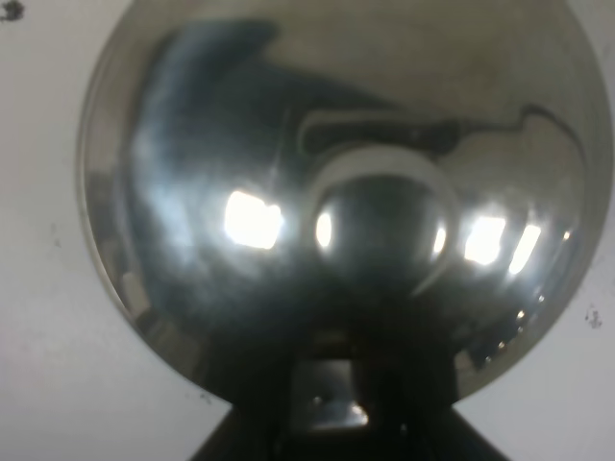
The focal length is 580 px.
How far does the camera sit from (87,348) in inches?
7.69

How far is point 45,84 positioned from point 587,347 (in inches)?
7.76

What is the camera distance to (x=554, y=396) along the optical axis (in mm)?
205

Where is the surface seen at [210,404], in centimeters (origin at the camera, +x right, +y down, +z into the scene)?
(-3.4, 5.9, 20.1)

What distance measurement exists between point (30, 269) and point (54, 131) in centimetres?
4.5

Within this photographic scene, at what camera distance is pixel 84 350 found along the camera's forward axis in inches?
7.70

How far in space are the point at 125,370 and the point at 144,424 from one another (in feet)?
0.07

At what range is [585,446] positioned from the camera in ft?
0.68

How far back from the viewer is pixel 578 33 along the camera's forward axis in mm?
186

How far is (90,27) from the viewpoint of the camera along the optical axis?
0.18 metres

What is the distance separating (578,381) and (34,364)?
0.18 metres

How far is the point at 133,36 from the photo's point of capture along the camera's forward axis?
0.18 meters

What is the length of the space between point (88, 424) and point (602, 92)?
200mm

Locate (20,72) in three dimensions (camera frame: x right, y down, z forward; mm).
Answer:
(-89, -49, 182)

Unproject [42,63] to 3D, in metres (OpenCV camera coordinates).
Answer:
(-0.082, -0.052, 0.182)

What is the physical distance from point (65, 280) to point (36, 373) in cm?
3.3

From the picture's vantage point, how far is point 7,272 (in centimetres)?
19.1

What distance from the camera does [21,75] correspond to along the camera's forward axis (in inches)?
7.16
